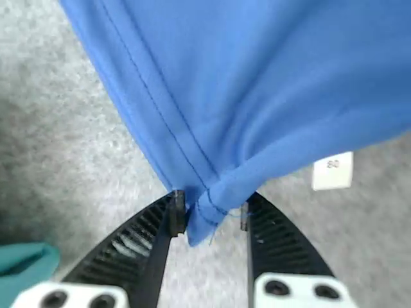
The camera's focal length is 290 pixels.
The small white tag seen at (333, 169) measures 0.02 meters across.
The small white tag seen at (333, 169) lies at roughly 0.13 meters from the camera.
